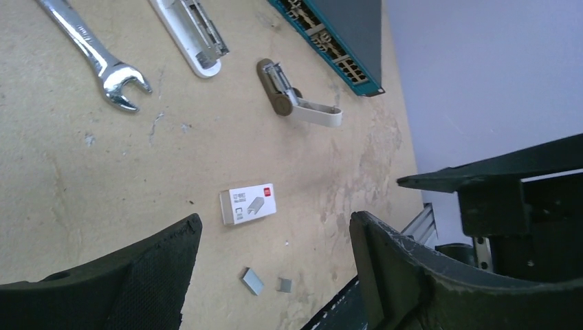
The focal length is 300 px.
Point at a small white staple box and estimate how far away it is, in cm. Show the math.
Location: (247, 203)
Opposite edges: (245, 187), (250, 220)
Size in the image = √((250 - 245)² + (220 - 187)²) = 33 px
True size ≈ 3.1 cm
Depth = focal length × true size / size in the image = 300 × 3.1 / 33 = 28.2 cm
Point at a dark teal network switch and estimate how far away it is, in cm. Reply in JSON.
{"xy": [337, 24], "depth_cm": 40.0}
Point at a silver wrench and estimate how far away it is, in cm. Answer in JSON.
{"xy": [114, 72], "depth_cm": 20.3}
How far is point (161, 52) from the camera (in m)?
0.240
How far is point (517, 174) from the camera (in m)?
0.202
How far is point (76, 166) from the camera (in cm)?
18.3
